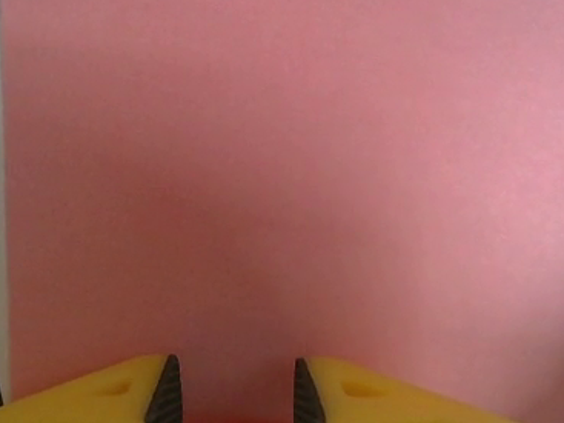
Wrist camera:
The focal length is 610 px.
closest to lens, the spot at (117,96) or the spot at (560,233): the spot at (117,96)
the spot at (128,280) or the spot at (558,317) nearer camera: the spot at (128,280)
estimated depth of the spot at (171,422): 8.8 cm
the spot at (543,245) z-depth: 13.8 cm
